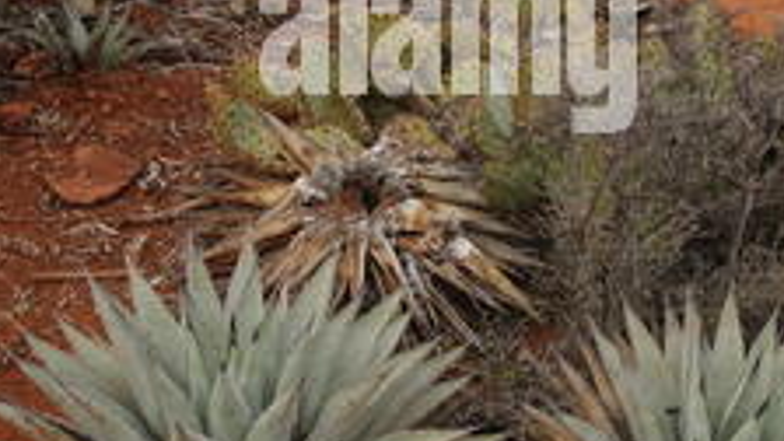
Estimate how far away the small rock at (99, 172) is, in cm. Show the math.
Endpoints: (46, 175), (139, 174)
True span ≈ 29.8 cm
Span in the image = √((139 − 46)² + (175 − 174)²) = 93 px
Focal length ≈ 1280 px
Distance from the camera = focal length × true span ÷ span in the image = 1280 × 29.8 ÷ 93 = 410.2 cm
